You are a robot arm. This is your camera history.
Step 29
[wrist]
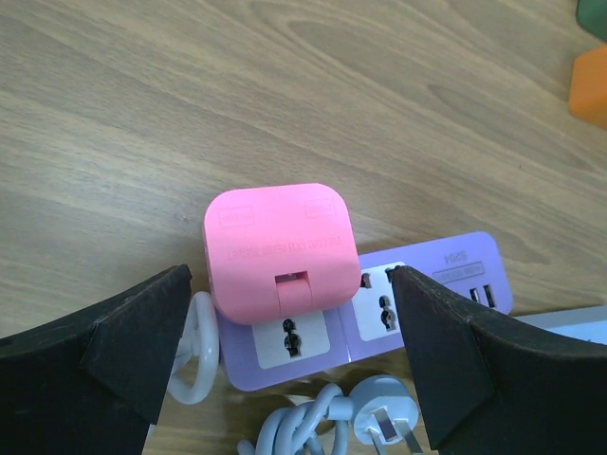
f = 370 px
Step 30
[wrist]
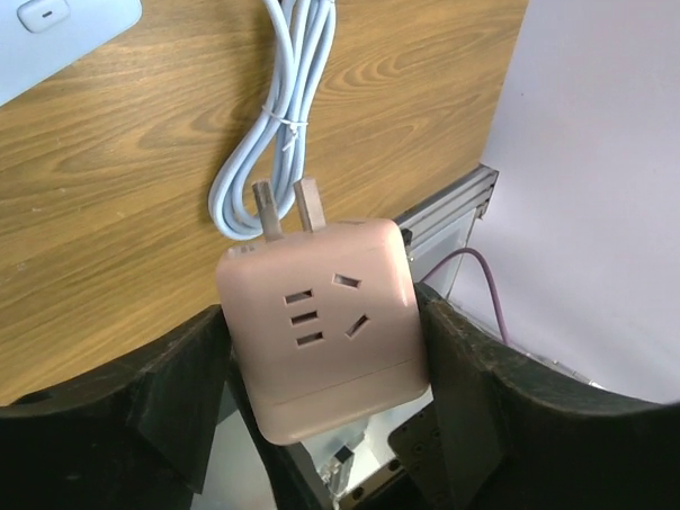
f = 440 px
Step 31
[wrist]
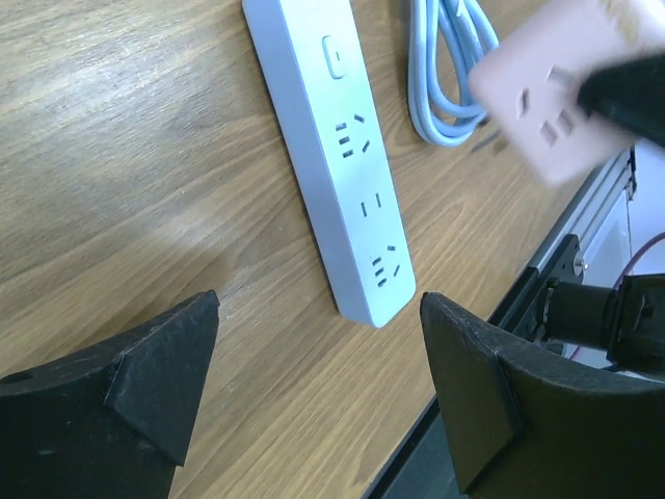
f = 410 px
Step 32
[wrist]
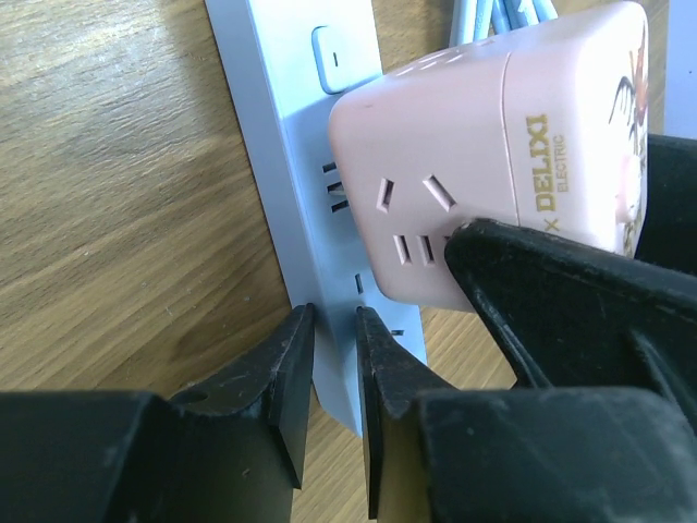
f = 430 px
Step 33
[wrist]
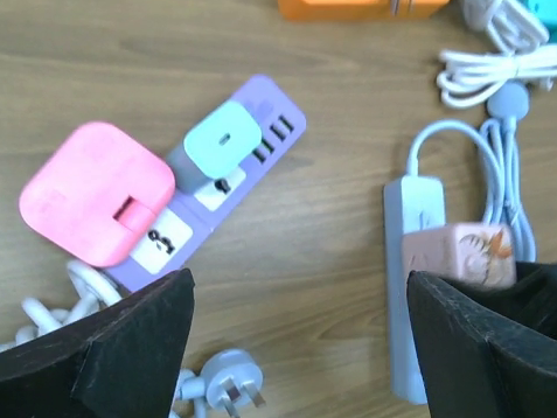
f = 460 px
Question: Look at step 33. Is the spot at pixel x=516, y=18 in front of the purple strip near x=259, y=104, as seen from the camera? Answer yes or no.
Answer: No

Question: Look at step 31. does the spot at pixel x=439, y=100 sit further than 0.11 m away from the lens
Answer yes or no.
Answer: Yes

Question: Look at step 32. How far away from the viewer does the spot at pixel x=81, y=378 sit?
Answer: Roughly 0.118 m from the viewpoint.

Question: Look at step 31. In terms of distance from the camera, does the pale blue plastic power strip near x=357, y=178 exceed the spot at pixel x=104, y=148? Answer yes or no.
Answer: Yes

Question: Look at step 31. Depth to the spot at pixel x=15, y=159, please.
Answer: Close to 0.133 m.

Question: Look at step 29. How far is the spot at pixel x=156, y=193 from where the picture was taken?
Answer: Somewhere near 0.185 m.

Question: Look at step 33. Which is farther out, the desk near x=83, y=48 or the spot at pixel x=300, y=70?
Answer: I think the spot at pixel x=300, y=70.

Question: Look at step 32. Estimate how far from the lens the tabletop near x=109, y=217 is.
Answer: I'd say 0.116 m.

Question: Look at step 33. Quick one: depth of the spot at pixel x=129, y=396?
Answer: About 0.102 m from the camera.

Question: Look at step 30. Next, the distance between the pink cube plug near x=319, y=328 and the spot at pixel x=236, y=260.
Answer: Roughly 0.030 m.

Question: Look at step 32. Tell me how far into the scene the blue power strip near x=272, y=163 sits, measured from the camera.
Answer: Around 0.128 m.

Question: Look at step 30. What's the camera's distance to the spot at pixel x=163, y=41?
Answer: About 0.236 m from the camera.

